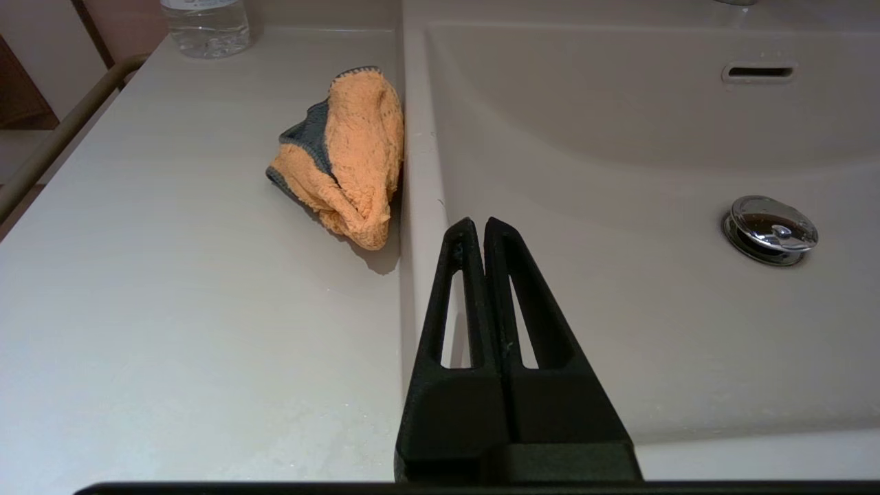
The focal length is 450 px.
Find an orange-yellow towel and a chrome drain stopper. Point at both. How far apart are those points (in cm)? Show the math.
Orange-yellow towel: pixel (343, 155), depth ≈ 22.1 cm
Chrome drain stopper: pixel (770, 228), depth ≈ 30.9 cm
Offset across the image ≈ 28.0 cm
Depth offset = 30.9 - 22.1 = 8.8 cm
Distance = √(offset across the image² + depth offset²) = √(28.0² + 8.8²) = 29.4 cm
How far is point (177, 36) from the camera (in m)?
0.400
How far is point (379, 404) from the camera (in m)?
0.198
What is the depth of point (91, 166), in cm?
30.0
